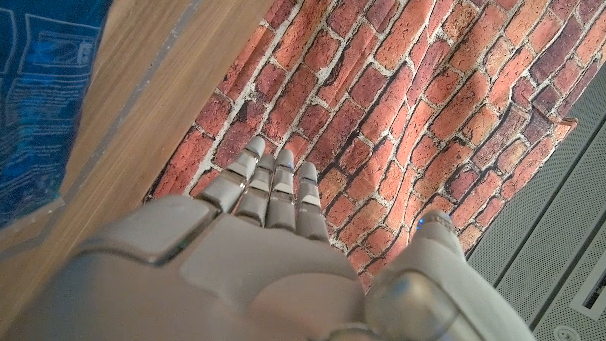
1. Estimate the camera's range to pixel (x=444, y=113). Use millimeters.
Pixel (x=444, y=113) has a depth from the camera of 634 millimeters.
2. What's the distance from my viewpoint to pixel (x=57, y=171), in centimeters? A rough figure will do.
From the lens, pixel (x=57, y=171) is about 20 centimeters away.
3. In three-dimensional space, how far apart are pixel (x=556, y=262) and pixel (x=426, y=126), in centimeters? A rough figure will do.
The direct distance between pixel (x=556, y=262) and pixel (x=426, y=126) works out to 103 centimeters.
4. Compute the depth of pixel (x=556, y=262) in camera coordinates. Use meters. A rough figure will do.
The camera sees pixel (x=556, y=262) at a depth of 1.02 meters.
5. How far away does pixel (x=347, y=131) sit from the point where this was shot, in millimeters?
Relative to the camera, pixel (x=347, y=131) sits at a depth of 576 millimeters.
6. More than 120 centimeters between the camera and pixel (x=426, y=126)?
Nope.
